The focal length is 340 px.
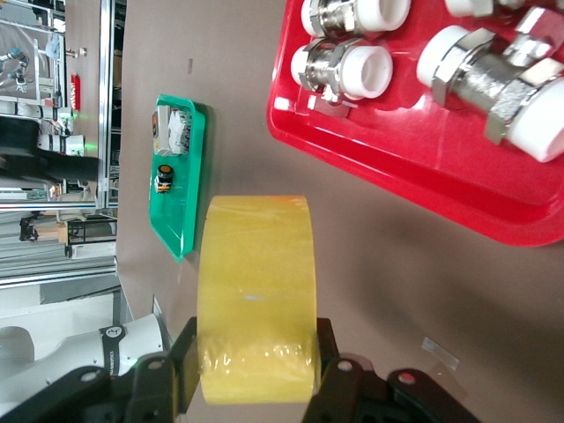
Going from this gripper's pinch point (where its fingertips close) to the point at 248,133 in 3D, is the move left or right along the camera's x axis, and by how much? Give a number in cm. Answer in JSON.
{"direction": "left", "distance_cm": 4.3}

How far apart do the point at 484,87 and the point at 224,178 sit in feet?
1.481

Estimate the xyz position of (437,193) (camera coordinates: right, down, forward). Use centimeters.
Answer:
(11.2, -1.4, 24.7)

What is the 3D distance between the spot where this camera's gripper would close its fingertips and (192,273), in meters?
0.600

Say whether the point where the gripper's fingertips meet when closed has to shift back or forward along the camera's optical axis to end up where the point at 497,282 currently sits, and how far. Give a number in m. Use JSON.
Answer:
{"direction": "forward", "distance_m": 0.076}

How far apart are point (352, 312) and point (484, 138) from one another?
20.8 cm

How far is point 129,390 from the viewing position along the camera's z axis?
11.0cm

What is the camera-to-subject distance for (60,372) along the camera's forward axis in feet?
2.467

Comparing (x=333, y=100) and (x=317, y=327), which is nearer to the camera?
(x=317, y=327)

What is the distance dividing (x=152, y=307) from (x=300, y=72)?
90.1 cm

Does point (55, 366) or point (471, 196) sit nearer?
point (471, 196)

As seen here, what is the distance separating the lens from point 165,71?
0.852 metres

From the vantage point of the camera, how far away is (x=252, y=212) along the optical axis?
0.160 m

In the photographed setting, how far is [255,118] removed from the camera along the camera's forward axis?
503 mm

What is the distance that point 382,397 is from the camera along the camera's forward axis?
10.6 centimetres

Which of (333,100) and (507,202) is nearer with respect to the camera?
(507,202)

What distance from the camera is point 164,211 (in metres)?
0.857

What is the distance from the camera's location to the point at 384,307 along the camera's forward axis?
0.322m

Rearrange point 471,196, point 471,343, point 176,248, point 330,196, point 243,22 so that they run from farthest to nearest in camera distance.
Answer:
point 176,248
point 243,22
point 330,196
point 471,343
point 471,196

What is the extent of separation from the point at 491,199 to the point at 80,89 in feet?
9.894

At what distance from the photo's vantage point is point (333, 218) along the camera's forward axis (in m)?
0.376

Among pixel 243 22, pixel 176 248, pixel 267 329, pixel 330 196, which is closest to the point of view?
pixel 267 329

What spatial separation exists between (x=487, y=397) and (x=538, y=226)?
13.9 centimetres

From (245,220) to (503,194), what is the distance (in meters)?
0.183

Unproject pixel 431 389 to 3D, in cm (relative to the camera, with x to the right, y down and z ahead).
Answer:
(4.4, 5.3, 10.2)

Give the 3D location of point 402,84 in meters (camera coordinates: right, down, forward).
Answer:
(0.103, -0.113, 0.296)

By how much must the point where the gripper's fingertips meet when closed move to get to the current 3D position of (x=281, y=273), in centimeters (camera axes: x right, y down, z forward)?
(1.0, -3.4, -2.2)
